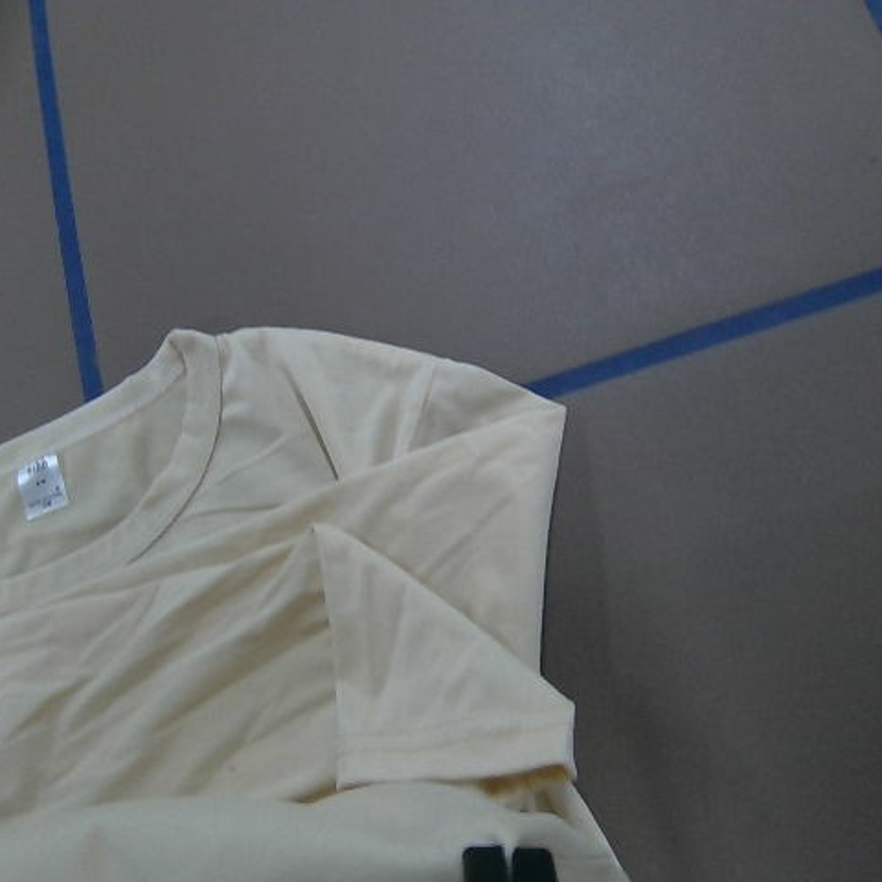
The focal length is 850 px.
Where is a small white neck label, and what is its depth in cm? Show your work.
Position in the image: (41, 482)
Edges: (33, 461), (49, 512)
Size in pixels = sqrt((49 - 33)^2 + (512 - 461)^2) = 53 px
Actual size: about 2.6 cm
Distance from the camera = focal length * actual size / size in pixels = 850 * 2.6 / 53 = 41.7 cm
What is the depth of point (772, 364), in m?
0.34
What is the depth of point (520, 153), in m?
0.39
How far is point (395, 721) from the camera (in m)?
0.30
